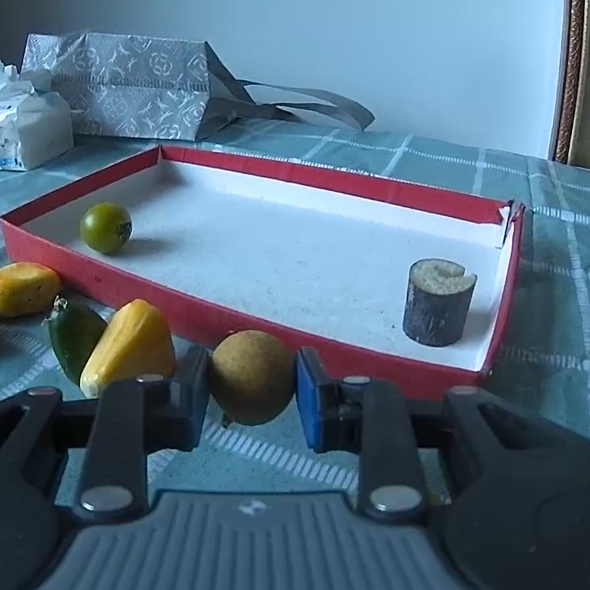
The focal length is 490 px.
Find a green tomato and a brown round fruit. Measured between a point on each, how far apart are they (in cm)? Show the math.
Green tomato: at (105, 228), depth: about 31.4 cm
Brown round fruit: at (252, 376), depth: about 12.2 cm
Difference in the image plane: about 10.4 cm
Depth difference = 31.4 - 12.2 = 19.2 cm
Straight-line distance = sqrt(difference in the image plane^2 + depth difference^2) = sqrt(10.4^2 + 19.2^2) = 21.8 cm
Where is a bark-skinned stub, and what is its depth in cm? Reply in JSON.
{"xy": [439, 303], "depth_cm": 22.4}
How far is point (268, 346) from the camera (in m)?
0.127
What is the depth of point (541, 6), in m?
0.559
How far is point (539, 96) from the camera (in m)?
0.616
